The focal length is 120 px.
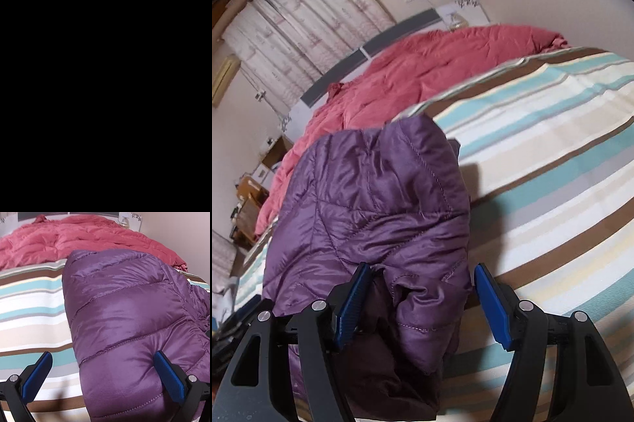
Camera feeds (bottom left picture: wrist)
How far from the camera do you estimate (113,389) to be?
89 mm

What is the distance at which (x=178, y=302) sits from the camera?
0.518 feet

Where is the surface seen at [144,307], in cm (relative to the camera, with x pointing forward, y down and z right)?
(13.9, -1.1, 4.7)

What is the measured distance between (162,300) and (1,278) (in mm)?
420

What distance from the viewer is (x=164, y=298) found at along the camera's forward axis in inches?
6.05

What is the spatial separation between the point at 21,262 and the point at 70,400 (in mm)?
543

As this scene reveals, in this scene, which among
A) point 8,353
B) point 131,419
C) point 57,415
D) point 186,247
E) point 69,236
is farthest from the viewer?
point 186,247

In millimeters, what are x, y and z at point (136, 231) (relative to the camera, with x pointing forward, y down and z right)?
(1991, -1753, 647)

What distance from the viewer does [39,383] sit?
7.3 cm

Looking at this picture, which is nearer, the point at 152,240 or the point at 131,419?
the point at 131,419

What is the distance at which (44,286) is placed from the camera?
0.852 feet

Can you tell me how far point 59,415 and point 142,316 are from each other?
159 mm

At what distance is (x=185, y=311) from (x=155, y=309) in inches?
2.31

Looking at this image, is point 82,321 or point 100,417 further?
point 82,321

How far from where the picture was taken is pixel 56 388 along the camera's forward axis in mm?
133

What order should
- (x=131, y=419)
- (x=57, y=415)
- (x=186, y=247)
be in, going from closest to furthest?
(x=131, y=419), (x=57, y=415), (x=186, y=247)

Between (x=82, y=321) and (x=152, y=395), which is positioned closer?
(x=152, y=395)

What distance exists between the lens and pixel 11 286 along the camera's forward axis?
237 mm

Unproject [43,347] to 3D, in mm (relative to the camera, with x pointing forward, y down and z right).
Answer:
(163, 46, -91)

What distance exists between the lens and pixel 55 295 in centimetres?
24.7

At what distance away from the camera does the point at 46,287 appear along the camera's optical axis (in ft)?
0.848

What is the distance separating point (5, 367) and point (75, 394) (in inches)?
4.32

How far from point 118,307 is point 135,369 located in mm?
70
